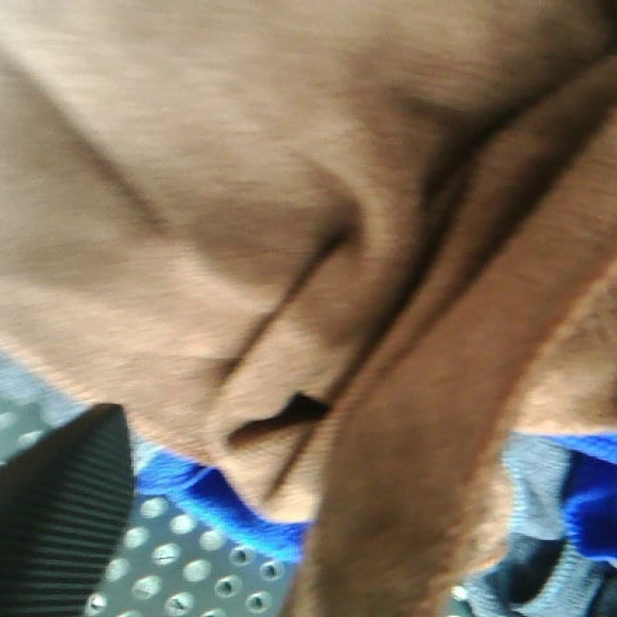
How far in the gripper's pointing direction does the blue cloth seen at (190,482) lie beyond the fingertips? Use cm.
Roughly 6.3 centimeters.

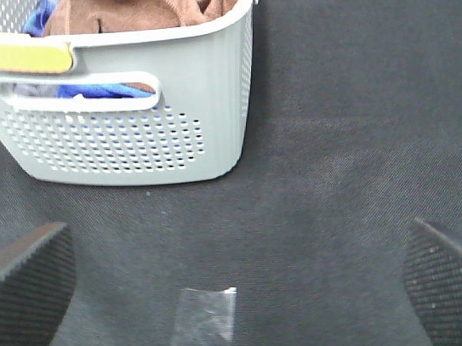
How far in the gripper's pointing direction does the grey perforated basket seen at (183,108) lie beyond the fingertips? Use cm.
Roughly 21.8 centimeters.

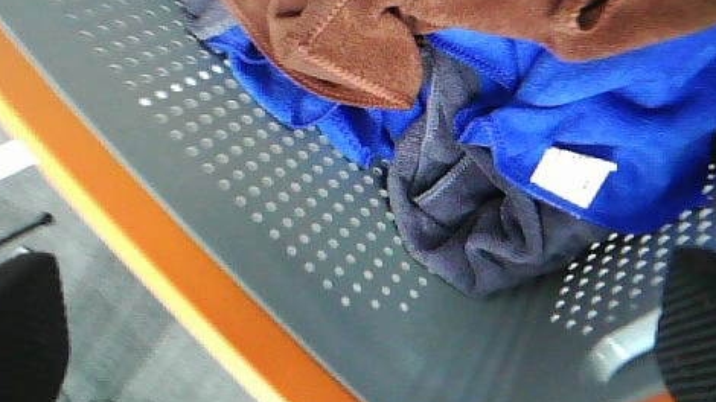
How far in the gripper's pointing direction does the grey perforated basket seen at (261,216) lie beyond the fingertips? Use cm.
Roughly 18.5 centimeters.

